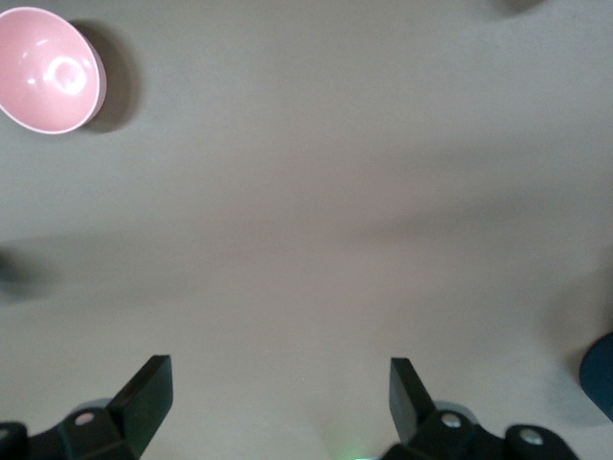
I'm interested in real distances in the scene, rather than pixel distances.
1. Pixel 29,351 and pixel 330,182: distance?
~569 mm
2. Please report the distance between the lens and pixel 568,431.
Pixel 568,431 sits about 662 mm away.
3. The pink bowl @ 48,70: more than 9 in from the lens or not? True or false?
true
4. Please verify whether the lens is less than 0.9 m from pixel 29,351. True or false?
true
